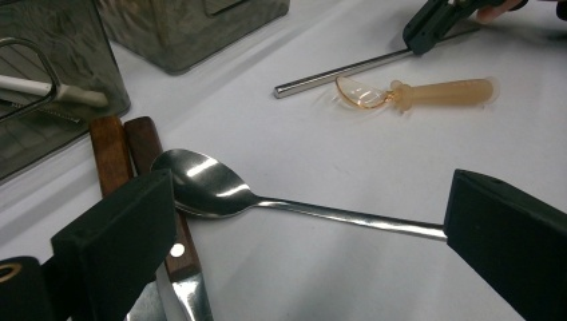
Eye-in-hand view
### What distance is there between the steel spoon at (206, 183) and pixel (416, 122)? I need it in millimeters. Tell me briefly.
About 152 mm.

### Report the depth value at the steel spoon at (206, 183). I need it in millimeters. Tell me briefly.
Estimated at 140 mm.

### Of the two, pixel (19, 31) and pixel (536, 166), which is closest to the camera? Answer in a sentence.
I'd say pixel (19, 31).

